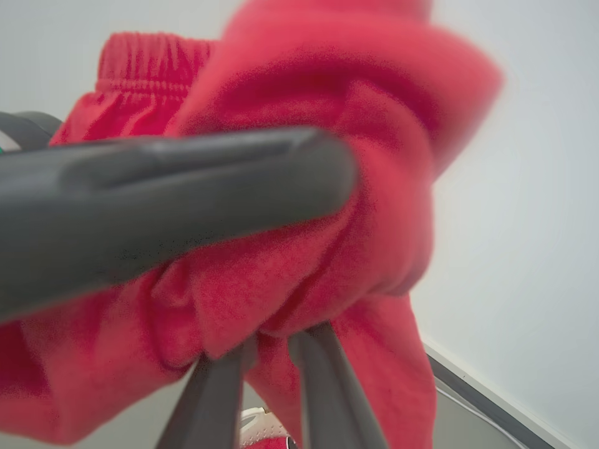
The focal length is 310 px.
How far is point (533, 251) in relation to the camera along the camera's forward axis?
52.4 cm

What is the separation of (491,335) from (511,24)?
1.702 feet

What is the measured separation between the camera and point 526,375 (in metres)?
0.570

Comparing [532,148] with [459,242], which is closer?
[532,148]

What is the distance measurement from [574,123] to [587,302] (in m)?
0.261

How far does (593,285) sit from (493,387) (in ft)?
0.920

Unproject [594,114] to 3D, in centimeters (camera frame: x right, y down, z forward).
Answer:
(38.6, -14.4, 43.9)

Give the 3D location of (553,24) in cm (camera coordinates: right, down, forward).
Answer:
(33.9, -26.9, 45.1)

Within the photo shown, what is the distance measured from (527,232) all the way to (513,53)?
27.0 cm

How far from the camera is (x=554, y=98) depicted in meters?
0.467

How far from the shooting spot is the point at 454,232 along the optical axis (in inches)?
24.28

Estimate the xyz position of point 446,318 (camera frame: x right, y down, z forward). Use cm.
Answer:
(30.8, 20.1, 66.8)

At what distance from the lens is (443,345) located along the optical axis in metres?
0.687

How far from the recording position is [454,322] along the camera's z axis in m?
0.657

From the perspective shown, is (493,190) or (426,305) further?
(426,305)

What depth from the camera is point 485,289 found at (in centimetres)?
59.4

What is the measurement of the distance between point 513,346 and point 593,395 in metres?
0.126

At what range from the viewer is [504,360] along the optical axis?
1.949 ft

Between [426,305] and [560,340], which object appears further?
[426,305]

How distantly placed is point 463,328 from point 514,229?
230 millimetres

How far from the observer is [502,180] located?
0.538m
